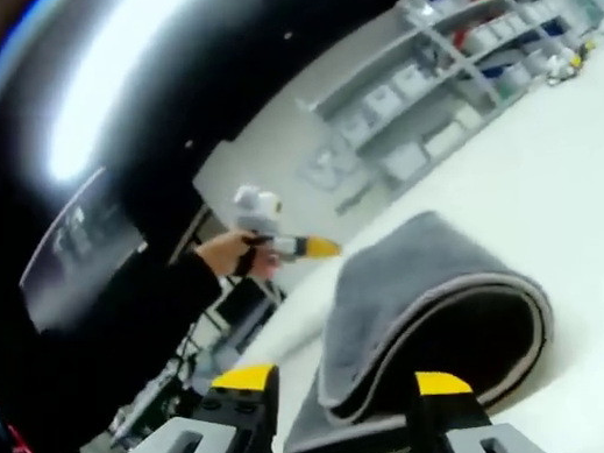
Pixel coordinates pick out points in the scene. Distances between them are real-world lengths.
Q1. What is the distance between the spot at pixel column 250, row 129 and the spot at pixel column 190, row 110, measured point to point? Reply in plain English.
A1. It comes to 0.85 m.

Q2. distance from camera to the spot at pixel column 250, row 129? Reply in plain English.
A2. Roughly 2.81 m.

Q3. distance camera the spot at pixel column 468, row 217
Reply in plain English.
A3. Approximately 0.39 m.

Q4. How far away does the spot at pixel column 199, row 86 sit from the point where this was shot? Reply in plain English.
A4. The spot at pixel column 199, row 86 sits about 1.93 m away.

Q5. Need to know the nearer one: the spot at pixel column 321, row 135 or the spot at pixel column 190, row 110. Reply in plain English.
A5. The spot at pixel column 190, row 110, I think.

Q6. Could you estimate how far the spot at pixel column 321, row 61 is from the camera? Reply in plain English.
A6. Maybe 2.39 m.

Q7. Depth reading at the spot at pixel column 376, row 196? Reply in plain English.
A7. Estimated at 2.63 m.

